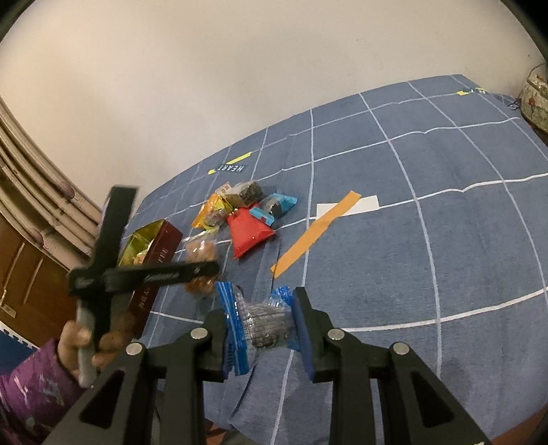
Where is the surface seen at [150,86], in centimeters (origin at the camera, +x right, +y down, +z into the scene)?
(-34.8, -40.1, 46.6)

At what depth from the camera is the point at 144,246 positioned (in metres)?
0.489

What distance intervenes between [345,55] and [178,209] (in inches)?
21.40

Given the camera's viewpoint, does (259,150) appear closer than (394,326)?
No

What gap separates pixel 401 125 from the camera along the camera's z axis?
280mm

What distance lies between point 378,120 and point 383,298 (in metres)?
0.304

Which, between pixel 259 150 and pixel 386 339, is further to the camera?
pixel 259 150

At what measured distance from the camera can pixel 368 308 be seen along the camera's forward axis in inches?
6.33

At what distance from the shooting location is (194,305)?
27.0cm

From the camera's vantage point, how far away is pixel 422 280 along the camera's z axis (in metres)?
0.148

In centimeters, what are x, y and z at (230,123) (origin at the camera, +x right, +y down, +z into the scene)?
(-11.9, -27.5, 55.5)

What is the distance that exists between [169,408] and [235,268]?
239 mm

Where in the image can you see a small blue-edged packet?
[260, 319]

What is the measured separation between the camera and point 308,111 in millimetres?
480

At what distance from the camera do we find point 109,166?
0.742 meters

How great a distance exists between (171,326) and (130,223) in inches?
26.19

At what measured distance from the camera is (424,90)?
308 mm

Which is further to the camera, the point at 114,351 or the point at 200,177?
the point at 200,177
